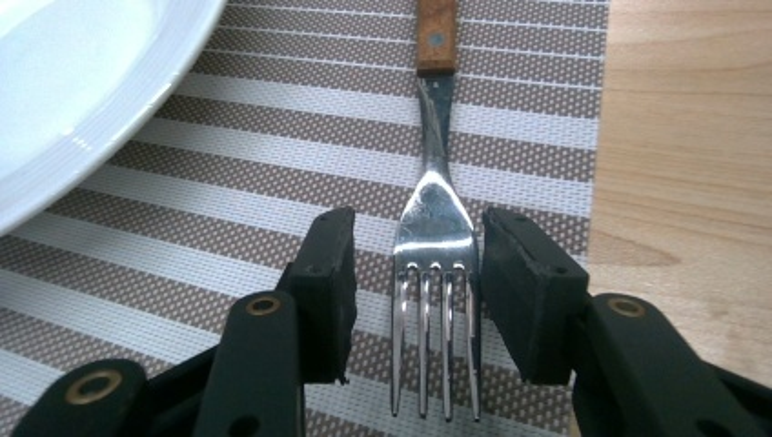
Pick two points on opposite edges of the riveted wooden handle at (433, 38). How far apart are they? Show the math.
Real size ≈ 1.2 cm
Opposite edges: (417, 38), (454, 38)
Apparent size = 454 - 417 = 37 px
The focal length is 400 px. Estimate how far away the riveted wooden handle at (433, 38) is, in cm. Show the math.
Depth = focal length × real size / apparent size = 400 × 1.2 / 37 = 13.0 cm
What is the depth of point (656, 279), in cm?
10.4
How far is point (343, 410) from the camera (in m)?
0.10
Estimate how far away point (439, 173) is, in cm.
11.1
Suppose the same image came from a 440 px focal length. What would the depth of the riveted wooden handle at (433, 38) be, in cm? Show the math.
Depth = focal length × real size / apparent size = 440 × 1.2 / 37 = 14.3 cm
